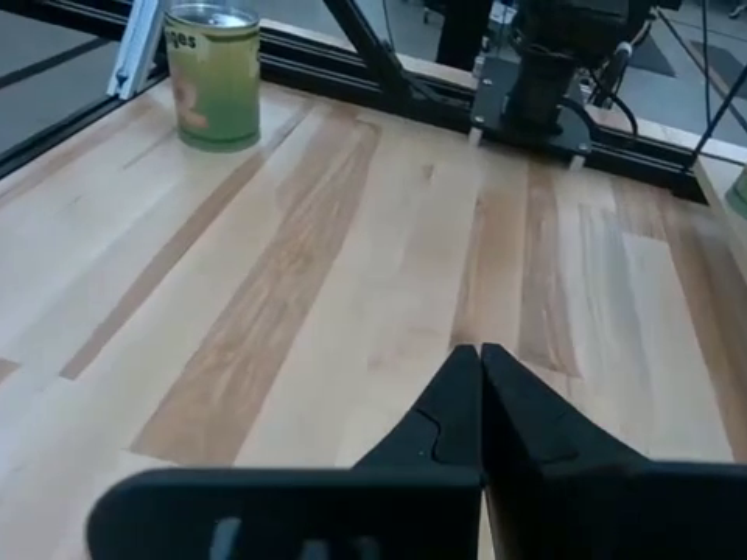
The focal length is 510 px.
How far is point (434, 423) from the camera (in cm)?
6.9
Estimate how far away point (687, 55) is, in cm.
380.0
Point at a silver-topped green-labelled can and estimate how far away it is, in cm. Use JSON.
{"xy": [210, 30], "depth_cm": 35.3}
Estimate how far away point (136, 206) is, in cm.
35.4
